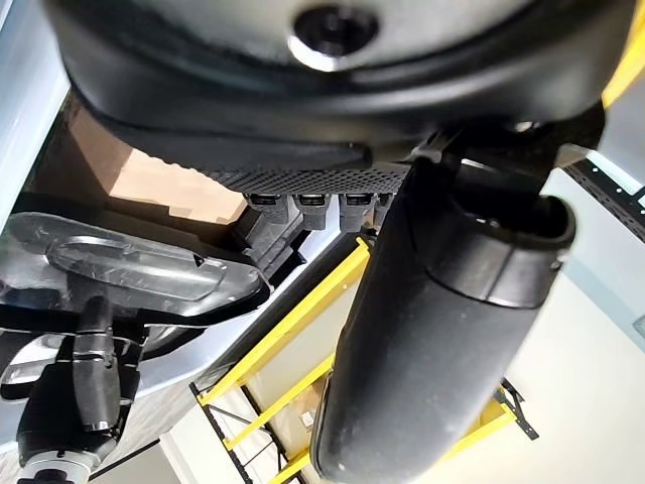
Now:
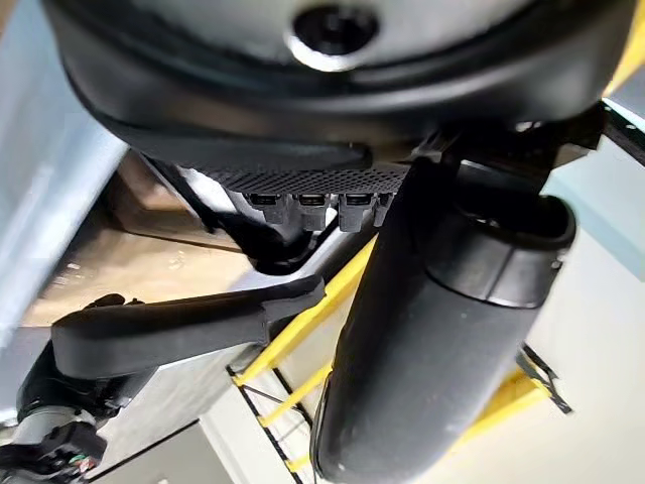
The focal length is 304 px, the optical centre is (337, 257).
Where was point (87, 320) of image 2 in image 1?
moved
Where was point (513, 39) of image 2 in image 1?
on the gripper
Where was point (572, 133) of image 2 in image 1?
on the gripper
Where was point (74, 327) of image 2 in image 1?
moved
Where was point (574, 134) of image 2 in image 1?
on the gripper
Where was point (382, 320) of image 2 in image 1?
on the gripper
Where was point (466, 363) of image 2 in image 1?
on the gripper
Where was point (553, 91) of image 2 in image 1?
on the gripper
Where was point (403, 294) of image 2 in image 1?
on the gripper
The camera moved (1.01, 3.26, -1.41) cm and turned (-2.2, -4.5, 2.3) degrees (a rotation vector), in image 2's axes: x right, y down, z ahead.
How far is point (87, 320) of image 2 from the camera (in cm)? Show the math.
In image 1: it moved, so can't triangulate
Depth by eye ≈ 23.7 cm
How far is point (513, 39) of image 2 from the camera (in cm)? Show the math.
In image 1: it moves with the camera, so can't triangulate
Depth by eye ≈ 4.1 cm
